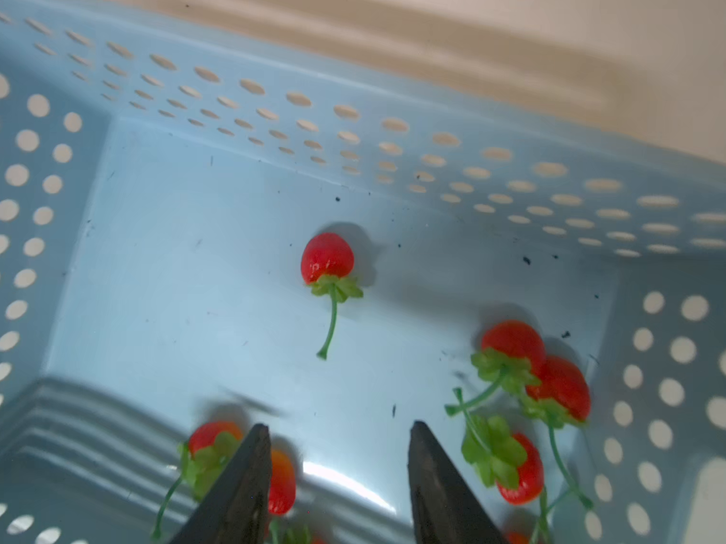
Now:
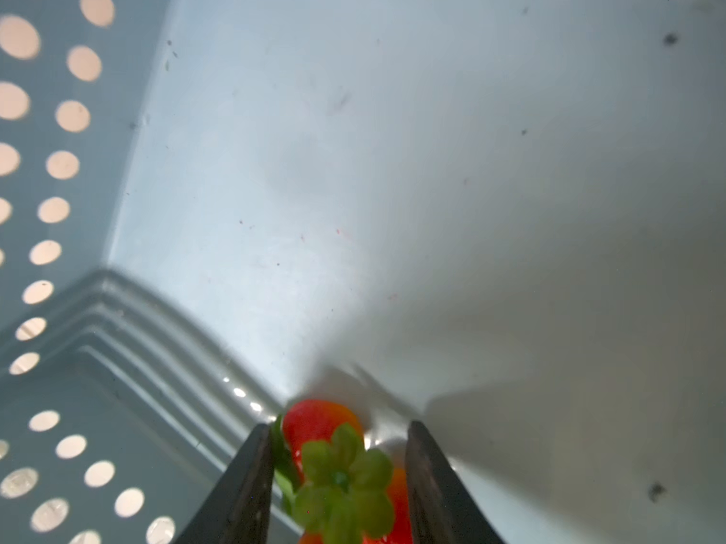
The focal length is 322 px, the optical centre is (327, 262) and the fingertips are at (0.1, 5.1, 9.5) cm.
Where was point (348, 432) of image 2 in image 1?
[225, 436]
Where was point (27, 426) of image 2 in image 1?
out of view
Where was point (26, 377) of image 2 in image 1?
out of view
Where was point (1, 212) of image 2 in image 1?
out of view
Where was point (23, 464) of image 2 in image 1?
out of view
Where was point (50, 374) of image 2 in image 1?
out of view
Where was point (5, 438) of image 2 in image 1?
out of view
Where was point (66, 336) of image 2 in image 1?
[9, 439]
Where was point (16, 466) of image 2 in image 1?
out of view
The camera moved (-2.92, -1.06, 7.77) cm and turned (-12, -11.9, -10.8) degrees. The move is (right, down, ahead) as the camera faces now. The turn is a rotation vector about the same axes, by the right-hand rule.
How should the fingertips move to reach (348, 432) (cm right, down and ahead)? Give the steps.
Match in image 1: (225, 436)
Lens distortion: small
Corrected for the turn = (225, 436) rotated by (12, 11.9, 10.8) degrees = (279, 338)
Parallax in y = 338 - 432 = -94 px
Pixels from centre = 338 - 262 = 76 px
Depth = (focal length * move down - pixels from centre * move ahead) / parallax = (322 * (-1.06) - 76 * 7.77) / (-94) = (-341.32 - 590.52) / (-94) = -931.84 / (-94) = 9.9 cm
Right of the camera ~ 0.6 cm
Down from the camera ~ 4.9 cm
Offset = (right, down, depth) - fingertips = (0.6, 4.9, 9.9) - (0.1, 5.1, 9.5) = (0.5, -0.2, 0.4) cm
Between the fingers? yes
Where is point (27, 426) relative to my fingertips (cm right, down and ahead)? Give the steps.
Match in image 1: out of view, so can't triangulate
Depth ~ 11.3 cm
Right of the camera ~ -10.6 cm
Down from the camera ~ 5.4 cm
Offset = (right, down, depth) - fingertips = (-10.6, 5.4, 11.3) - (0.1, 5.1, 9.5) = (-10.7, 0.3, 1.8) cm
Between the fingers? no
